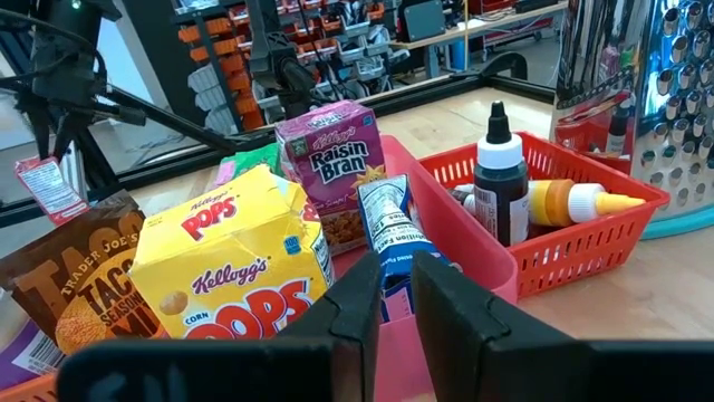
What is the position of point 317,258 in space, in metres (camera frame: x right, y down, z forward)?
(-0.016, 0.023, 0.146)

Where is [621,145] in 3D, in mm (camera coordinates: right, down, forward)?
(185, -39, 249)

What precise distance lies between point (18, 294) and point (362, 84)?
2.242m

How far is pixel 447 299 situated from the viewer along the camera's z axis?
74 mm

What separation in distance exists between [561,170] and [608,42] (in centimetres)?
9.5

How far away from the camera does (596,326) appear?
211mm

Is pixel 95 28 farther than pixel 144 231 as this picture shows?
Yes

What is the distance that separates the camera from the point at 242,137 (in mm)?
676

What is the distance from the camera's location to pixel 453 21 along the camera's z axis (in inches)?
82.56

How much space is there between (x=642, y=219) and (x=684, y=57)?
4.09 inches

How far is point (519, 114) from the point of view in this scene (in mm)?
525

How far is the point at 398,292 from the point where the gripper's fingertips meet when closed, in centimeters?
6.7

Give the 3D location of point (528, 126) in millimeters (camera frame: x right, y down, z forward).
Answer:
(230, -102, 483)

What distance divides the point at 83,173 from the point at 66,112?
0.193m

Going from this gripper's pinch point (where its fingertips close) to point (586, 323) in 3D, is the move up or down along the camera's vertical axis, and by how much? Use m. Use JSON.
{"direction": "down", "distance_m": 0.054}

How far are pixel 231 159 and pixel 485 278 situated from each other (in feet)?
0.580

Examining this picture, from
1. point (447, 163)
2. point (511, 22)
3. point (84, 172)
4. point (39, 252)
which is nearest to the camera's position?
point (39, 252)

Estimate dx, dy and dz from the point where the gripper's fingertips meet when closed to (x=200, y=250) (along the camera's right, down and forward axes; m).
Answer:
(-0.068, -0.001, 0.021)

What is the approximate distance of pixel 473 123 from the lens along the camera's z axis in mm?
535

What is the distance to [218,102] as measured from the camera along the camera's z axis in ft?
8.179

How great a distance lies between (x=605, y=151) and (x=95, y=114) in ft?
1.751

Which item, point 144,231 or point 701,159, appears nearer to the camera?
point 144,231

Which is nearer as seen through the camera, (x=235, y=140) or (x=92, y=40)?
(x=92, y=40)

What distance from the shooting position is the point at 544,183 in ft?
0.859

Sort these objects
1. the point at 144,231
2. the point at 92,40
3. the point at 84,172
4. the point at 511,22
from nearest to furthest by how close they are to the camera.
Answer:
the point at 144,231, the point at 92,40, the point at 84,172, the point at 511,22

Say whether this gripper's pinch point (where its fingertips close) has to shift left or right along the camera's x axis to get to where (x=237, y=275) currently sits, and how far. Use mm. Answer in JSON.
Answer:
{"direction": "left", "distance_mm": 57}

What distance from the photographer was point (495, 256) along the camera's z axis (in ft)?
0.611
